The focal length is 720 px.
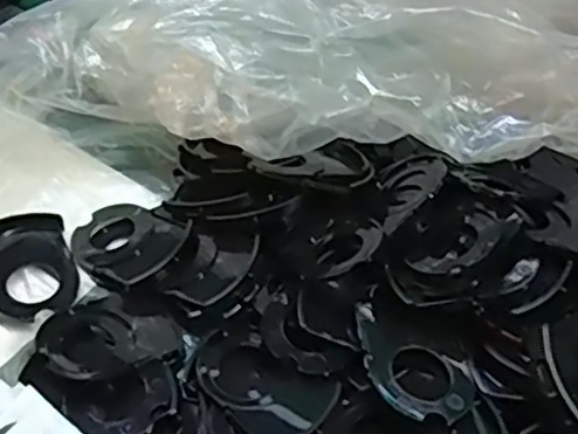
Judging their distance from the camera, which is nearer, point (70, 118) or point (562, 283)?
point (562, 283)

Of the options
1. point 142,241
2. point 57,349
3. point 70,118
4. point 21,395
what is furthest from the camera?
point 70,118

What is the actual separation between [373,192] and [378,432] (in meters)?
0.144

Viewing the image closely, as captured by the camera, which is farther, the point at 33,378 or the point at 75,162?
the point at 75,162

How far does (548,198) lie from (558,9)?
118 mm

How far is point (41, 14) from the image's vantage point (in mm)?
468

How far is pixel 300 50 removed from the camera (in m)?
0.435

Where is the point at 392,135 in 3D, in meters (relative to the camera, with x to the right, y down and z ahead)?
(0.072, -0.059, 0.513)

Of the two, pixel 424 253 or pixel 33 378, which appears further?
pixel 424 253

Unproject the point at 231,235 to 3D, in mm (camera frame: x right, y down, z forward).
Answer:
(-37, 11, 463)

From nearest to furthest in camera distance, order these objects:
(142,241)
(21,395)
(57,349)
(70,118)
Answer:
(21,395)
(57,349)
(142,241)
(70,118)

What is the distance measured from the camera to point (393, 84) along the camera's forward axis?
0.455 meters

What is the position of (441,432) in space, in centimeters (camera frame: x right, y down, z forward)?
(7.4, 10.4, 37.6)

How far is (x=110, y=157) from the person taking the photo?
0.502m

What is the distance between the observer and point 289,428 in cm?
38.0

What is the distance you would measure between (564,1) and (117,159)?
1.023ft

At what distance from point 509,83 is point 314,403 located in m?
0.230

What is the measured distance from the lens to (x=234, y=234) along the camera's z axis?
0.463 m

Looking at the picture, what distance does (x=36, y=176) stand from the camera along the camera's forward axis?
0.481 m

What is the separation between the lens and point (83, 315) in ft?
1.352

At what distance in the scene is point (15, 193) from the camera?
1.533ft

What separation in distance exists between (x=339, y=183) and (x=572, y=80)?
5.94 inches

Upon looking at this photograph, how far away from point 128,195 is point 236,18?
0.481 ft
